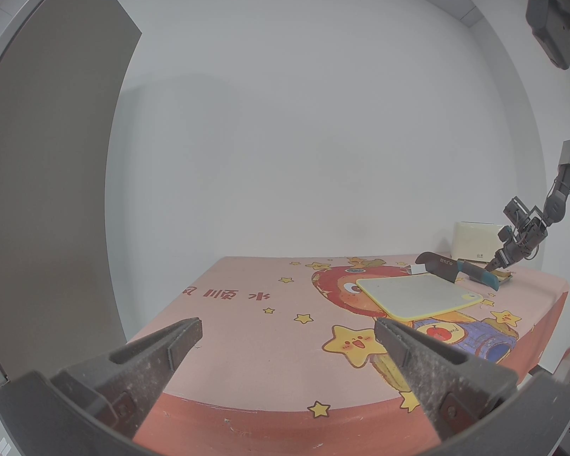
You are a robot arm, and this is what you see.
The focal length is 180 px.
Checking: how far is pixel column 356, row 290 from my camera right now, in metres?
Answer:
The distance from the camera to pixel column 356, row 290 is 0.389 meters.
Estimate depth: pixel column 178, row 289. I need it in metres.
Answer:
Relative to the camera, pixel column 178, row 289 sits at a depth of 0.668 meters.
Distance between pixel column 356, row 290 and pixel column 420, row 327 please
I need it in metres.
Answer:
The Euclidean distance from pixel column 356, row 290 to pixel column 420, row 327 measures 0.171 meters.
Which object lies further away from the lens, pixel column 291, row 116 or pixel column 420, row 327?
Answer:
Looking at pixel column 291, row 116 and pixel column 420, row 327, the one further back is pixel column 291, row 116.
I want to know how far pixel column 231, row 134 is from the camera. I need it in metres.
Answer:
In this image, the depth of pixel column 231, row 134 is roughly 0.654 meters.
